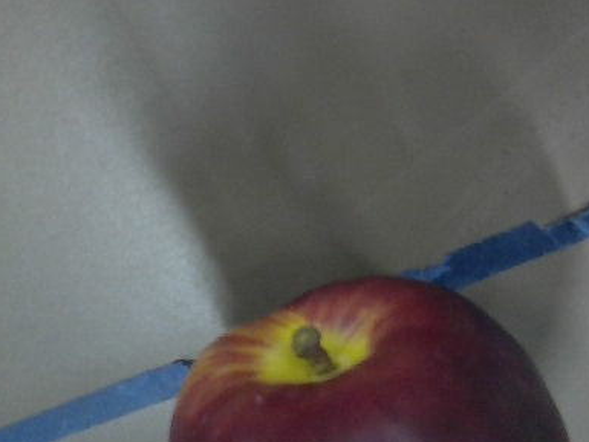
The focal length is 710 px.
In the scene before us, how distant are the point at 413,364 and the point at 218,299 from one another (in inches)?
2.40

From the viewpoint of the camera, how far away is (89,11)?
0.14 metres

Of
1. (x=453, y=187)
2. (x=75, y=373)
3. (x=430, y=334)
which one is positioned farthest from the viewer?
(x=75, y=373)

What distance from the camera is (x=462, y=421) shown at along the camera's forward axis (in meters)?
0.12

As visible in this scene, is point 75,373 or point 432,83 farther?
point 75,373

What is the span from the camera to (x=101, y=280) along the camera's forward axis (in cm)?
16.8

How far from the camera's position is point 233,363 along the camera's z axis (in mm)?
137

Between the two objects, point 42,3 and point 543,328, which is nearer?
point 42,3

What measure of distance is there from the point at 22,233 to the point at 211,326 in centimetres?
4.8

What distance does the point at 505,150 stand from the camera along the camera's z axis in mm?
148

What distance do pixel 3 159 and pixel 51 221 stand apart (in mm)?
16

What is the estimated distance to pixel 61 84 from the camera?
0.485 ft

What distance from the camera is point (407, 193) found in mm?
153

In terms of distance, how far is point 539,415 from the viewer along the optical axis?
12.7cm

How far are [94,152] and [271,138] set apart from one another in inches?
1.49

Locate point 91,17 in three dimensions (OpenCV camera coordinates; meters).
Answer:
(-0.039, -0.039, 0.141)

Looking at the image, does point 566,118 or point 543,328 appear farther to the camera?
point 543,328

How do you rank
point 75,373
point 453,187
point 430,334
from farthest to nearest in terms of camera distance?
1. point 75,373
2. point 453,187
3. point 430,334

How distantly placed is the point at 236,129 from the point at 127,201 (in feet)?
0.10

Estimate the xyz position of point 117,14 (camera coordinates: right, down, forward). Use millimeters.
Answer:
(-34, -40, 141)

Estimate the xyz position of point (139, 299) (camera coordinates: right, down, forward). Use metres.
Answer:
(-0.037, 0.019, 0.170)

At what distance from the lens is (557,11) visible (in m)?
0.14
